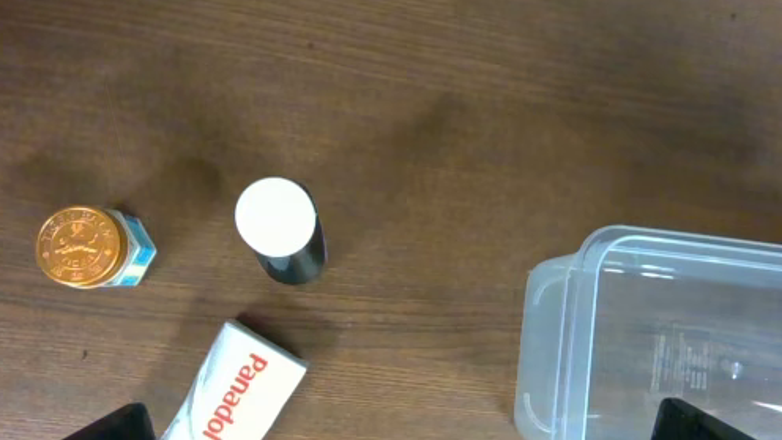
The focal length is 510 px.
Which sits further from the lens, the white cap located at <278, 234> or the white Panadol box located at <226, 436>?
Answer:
the white Panadol box
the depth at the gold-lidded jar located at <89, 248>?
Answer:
24 centimeters
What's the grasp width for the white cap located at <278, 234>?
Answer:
3 centimeters
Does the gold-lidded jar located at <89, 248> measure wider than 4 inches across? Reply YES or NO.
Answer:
NO
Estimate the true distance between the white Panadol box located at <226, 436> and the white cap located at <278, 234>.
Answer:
13 centimeters
